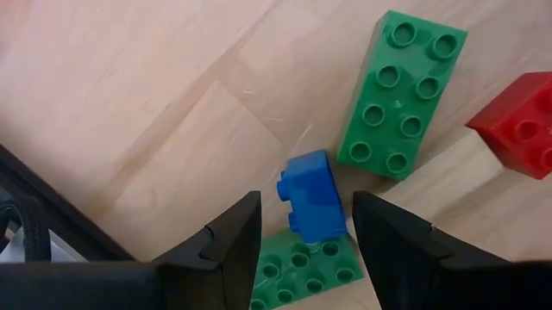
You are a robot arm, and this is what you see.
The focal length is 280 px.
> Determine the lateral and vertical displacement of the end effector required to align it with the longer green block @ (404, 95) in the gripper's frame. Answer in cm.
Move 4.1 centimeters to the right and 4.1 centimeters up.
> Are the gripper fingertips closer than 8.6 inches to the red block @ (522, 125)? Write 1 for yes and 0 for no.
1
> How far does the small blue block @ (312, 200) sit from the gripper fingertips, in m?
Roughly 0.008 meters.
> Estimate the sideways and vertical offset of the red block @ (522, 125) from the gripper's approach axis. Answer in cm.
Aligning the claw with the red block @ (522, 125) in gripper coordinates takes 8.8 centimeters to the right and 3.0 centimeters up.
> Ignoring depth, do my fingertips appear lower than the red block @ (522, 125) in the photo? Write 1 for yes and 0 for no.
1.
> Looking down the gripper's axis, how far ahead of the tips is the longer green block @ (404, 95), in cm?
About 1.8 centimeters, forward only.
